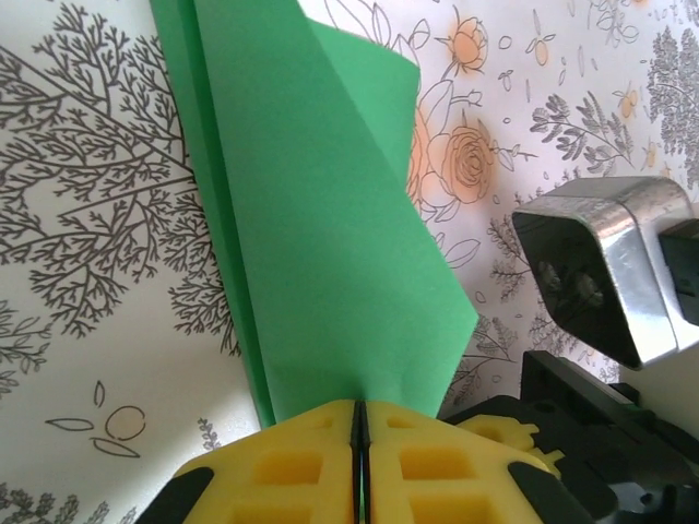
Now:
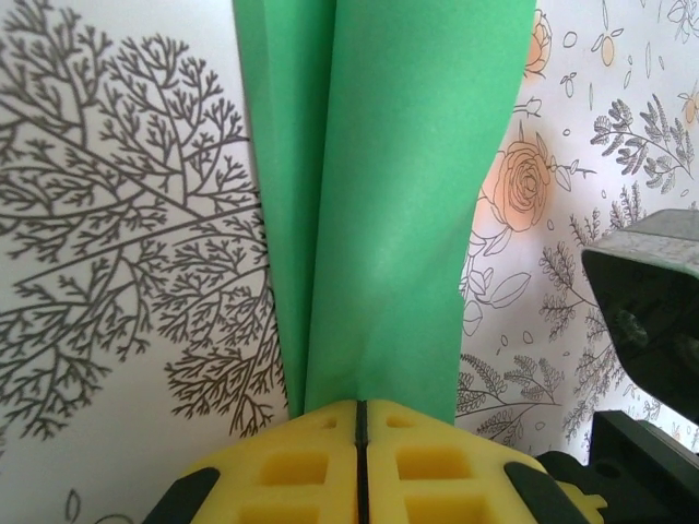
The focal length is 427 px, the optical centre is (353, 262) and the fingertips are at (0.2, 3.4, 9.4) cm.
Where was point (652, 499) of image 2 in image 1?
[576, 423]
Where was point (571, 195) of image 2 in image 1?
[515, 175]
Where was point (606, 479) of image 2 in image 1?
[544, 414]
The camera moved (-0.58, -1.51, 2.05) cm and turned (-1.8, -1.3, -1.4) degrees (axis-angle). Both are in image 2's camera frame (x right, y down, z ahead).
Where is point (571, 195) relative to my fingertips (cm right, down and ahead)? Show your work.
Match in image 1: (515, 175)
Lens distortion: small
With the camera's turn undone = (515, 175) rotated by (1.8, 1.3, 1.4) degrees = (530, 164)
Parallax in x = 530 - 571 = -41 px
Pixels from centre = 530 - 353 = 177 px
Depth = (focal length * move right - pixels from centre * move ahead) / parallax = (427 * (-0.58) - 177 * 2.05) / (-41) = (-247.66 - 362.85) / (-41) = -610.51 / (-41) = 14.9 cm
Right of the camera = (x - centre x) * depth / focal length = (571 - 353) * 14.9 / 427 = 7.6 cm
Down from the camera = (y - centre y) * depth / focal length = (195 - 262) * 14.9 / 427 = -2.3 cm
Offset = (right, down, depth) - fingertips = (7.6, -2.3, 14.9) - (0.2, 3.4, 9.4) = (7.4, -5.7, 5.5) cm
Between the fingers? no
